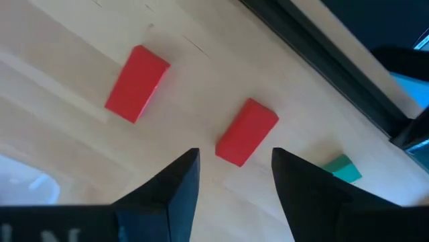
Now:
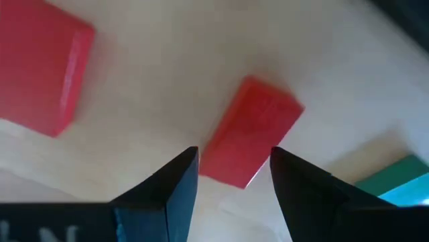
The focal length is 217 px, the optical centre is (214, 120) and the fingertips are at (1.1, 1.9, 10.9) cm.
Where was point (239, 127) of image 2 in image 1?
[241, 126]
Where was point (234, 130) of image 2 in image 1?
[239, 128]
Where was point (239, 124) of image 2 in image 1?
[242, 125]
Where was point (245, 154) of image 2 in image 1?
[244, 143]
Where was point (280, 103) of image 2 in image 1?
[266, 115]
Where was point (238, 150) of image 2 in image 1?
[240, 140]
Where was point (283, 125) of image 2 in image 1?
[266, 128]
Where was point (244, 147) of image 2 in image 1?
[244, 138]
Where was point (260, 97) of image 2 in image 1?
[254, 110]
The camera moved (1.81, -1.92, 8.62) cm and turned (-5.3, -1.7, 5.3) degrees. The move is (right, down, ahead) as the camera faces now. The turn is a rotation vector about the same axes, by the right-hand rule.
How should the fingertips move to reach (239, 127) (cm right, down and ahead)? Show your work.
Match in image 1: (241, 126)
Lens distortion: small
With the camera's turn undone = (241, 126) rotated by (5.3, 1.7, -5.3) degrees = (247, 103)
Shift in y = 103 - 127 = -24 px
Pixels from centre = 103 - 120 = -17 px
Depth = (focal length · move down - pixels from centre · move ahead) / shift = (217 · (-1.92) - (-17) · 8.62) / (-24) = (-416.64 - (-146.54)) / (-24) = -270.1 / (-24) = 11.3 cm
Right of the camera = (x - centre x) · depth / focal length = (239 - 214) · 11.3 / 217 = 1.3 cm
Down from the camera = (y - centre y) · depth / focal length = (127 - 120) · 11.3 / 217 = 0.4 cm
From the fingertips = (right, down, depth) - fingertips = (1.3, 0.4, 11.3) - (1.1, 1.9, 10.9) = (0.2, -1.5, 0.4) cm
Between the fingers? maybe
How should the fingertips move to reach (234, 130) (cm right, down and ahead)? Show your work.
Match in image 1: (239, 128)
Lens distortion: small
With the camera's turn undone = (239, 128) rotated by (5.3, 1.7, -5.3) degrees = (245, 105)
Shift in y = 105 - 130 = -25 px
Pixels from centre = 105 - 120 = -15 px
Depth = (focal length · move down - pixels from centre · move ahead) / shift = (217 · (-1.92) - (-15) · 8.62) / (-25) = (-416.64 - (-129.3)) / (-25) = -287.34 / (-25) = 11.5 cm
Right of the camera = (x - centre x) · depth / focal length = (234 - 214) · 11.5 / 217 = 1.1 cm
Down from the camera = (y - centre y) · depth / focal length = (130 - 120) · 11.5 / 217 = 0.5 cm
From the fingertips = (right, down, depth) - fingertips = (1.1, 0.5, 11.5) - (1.1, 1.9, 10.9) = (0.0, -1.4, 0.6) cm
Between the fingers? maybe
